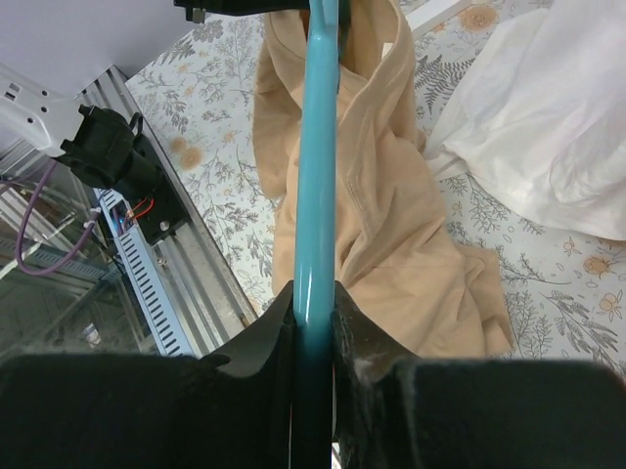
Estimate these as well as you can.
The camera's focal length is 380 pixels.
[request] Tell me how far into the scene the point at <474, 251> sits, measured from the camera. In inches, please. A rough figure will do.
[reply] About 16 in.
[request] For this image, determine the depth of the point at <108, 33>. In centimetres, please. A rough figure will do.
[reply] Depth: 67 cm.
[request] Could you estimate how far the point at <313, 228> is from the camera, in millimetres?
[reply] 110 mm from the camera.
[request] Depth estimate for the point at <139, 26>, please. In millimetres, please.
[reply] 693 mm or so.
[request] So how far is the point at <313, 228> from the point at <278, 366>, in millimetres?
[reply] Estimated: 45 mm.
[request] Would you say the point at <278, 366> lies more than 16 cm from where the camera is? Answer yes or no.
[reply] no
